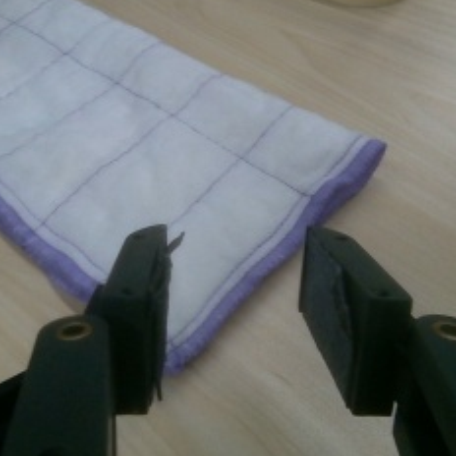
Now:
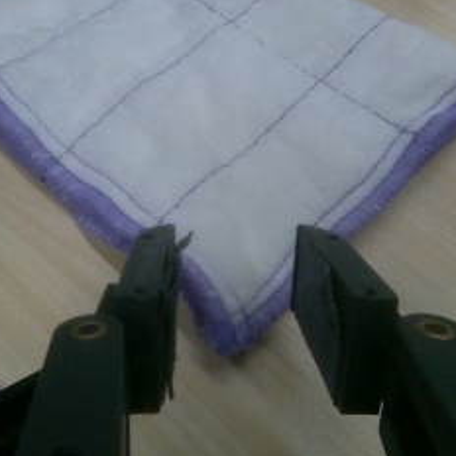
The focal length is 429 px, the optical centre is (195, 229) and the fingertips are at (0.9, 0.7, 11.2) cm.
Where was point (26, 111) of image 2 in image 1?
[11, 194]
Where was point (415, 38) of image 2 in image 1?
[311, 121]
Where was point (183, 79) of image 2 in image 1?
[133, 163]
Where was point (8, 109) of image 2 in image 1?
out of view
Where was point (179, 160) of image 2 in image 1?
[128, 227]
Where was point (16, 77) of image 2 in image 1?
[4, 169]
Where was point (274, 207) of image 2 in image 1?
[199, 260]
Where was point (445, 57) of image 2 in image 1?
[333, 136]
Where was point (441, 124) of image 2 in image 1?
[330, 188]
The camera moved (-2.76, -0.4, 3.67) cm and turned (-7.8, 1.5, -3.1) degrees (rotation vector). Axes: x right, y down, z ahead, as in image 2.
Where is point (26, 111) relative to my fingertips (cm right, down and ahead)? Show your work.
Match in image 1: (11, 194)
Lens distortion: small
Without the rotation = (11, 194) rotated by (7.8, -1.5, 3.1) degrees = (-3, 123)
Shift in x = -3 - 26 = -29 px
Pixels from centre = -3 - 195 = -198 px
Depth = (focal length * move right - pixels from centre * move ahead) / shift = (429 * (-2.76) - (-198) * 3.67) / (-29) = (-1184.04 - (-726.66)) / (-29) = -457.38 / (-29) = 15.8 cm
Right of the camera = (x - centre x) * depth / focal length = (26 - 195) * 15.8 / 429 = -6.2 cm
Down from the camera = (y - centre y) * depth / focal length = (111 - 229) * 15.8 / 429 = -4.3 cm
From the fingertips = (right, down, depth) - fingertips = (-6.2, -4.3, 15.8) - (0.9, 0.7, 11.2) = (-7.1, -5.0, 4.6) cm
Would closing now pinch that exact spot? no
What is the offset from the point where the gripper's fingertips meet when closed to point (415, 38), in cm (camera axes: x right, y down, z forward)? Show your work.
Match in image 1: (311, 121)
Lens distortion: small
Without the rotation = (311, 121) rotated by (7.8, -1.5, 3.1) degrees = (311, 64)
Shift in x = 311 - 415 = -104 px
Pixels from centre = 311 - 195 = 116 px
Depth = (focal length * move right - pixels from centre * move ahead) / shift = (429 * (-2.76) - 116 * 3.67) / (-104) = (-1184.04 - 425.72) / (-104) = -1609.76 / (-104) = 15.5 cm
Right of the camera = (x - centre x) * depth / focal length = (415 - 195) * 15.5 / 429 = 7.9 cm
Down from the camera = (y - centre y) * depth / focal length = (38 - 229) * 15.5 / 429 = -6.9 cm
From the fingertips = (right, down, depth) - fingertips = (7.9, -6.9, 15.5) - (0.9, 0.7, 11.2) = (7.0, -7.6, 4.3) cm
Would closing now pinch that exact spot? no
